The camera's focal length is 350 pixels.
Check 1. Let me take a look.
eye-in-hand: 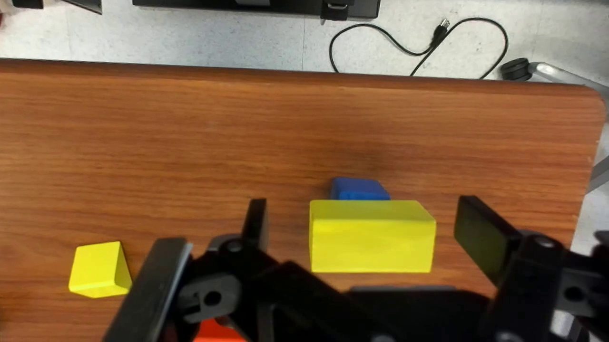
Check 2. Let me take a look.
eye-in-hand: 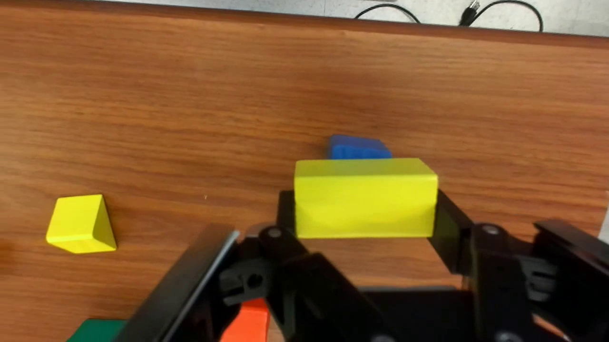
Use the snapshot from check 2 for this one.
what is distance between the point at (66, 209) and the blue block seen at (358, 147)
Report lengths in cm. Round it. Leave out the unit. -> 18
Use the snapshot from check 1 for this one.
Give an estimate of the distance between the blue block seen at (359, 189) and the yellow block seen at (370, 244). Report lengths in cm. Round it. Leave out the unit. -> 5
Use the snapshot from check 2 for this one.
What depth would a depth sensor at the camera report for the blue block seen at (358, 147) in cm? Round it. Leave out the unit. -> 18
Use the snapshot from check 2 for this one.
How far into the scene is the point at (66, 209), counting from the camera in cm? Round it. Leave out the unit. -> 22
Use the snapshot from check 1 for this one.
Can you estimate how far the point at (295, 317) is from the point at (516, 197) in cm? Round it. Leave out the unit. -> 21
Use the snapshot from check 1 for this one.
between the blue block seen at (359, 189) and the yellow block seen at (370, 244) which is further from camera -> blue block
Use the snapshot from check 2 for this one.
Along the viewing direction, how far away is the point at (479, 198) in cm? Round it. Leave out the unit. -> 21
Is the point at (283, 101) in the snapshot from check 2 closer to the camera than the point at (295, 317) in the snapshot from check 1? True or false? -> false
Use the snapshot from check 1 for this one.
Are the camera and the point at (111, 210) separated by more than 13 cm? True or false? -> true
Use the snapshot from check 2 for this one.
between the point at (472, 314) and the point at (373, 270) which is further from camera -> point at (373, 270)
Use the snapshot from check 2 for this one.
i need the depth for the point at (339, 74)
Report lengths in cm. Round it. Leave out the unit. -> 20
